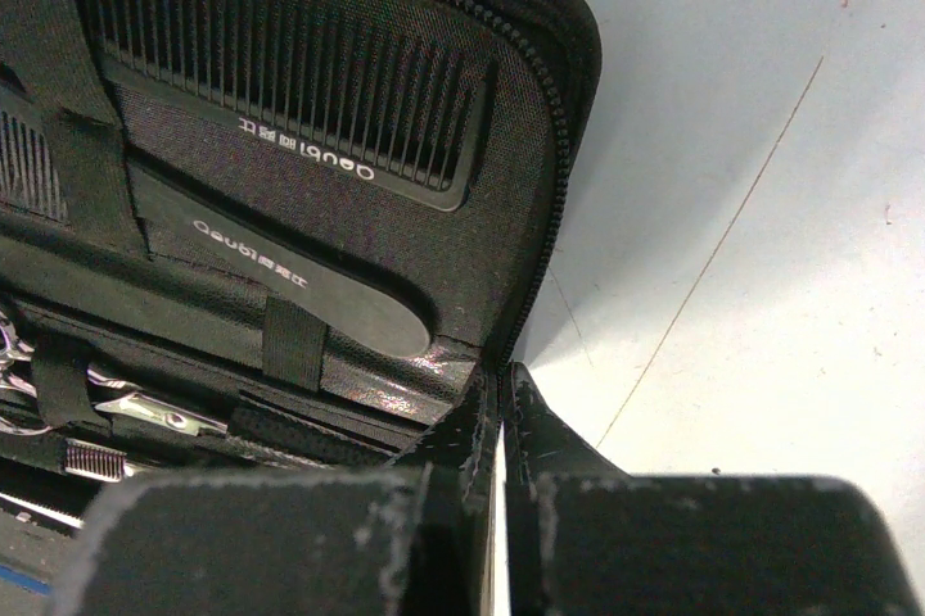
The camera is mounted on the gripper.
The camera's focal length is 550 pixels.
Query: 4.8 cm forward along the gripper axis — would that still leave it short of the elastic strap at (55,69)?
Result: No
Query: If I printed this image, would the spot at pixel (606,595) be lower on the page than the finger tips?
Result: Yes
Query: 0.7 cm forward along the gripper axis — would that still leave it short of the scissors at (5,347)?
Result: Yes
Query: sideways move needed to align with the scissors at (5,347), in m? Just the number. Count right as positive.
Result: -0.156
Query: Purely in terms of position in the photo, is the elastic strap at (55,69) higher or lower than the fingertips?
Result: Higher
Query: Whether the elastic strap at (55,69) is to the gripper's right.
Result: No
